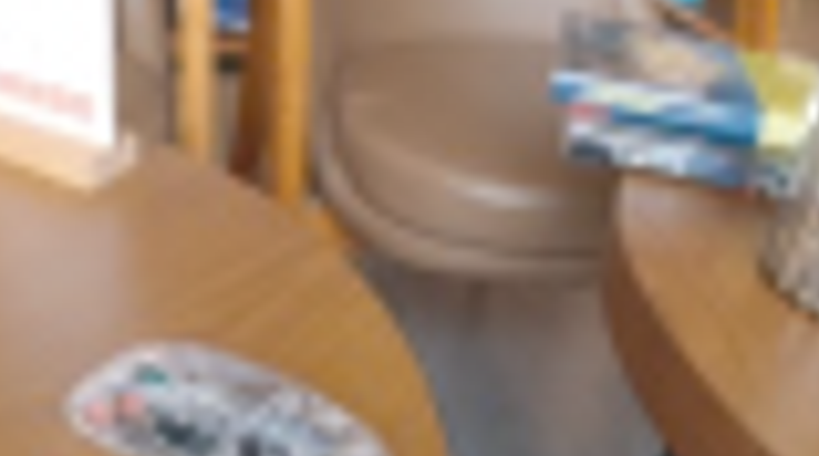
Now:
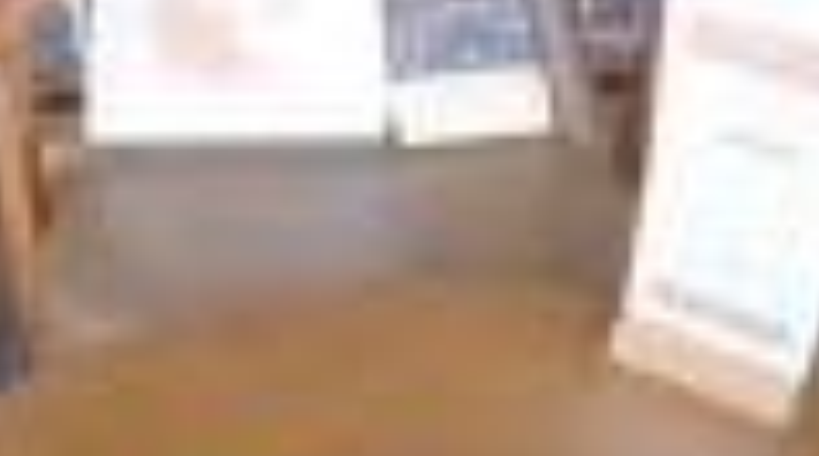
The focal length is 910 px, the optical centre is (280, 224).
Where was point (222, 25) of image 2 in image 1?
out of view
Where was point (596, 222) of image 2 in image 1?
hidden
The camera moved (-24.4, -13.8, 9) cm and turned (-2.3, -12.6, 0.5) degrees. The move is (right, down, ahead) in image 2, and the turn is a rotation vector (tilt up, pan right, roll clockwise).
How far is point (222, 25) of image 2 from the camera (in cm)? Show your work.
In image 1: out of view, so can't triangulate
Depth: about 91.6 cm
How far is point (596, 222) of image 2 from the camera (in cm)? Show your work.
In image 1: hidden, so can't triangulate
Depth: about 74.6 cm
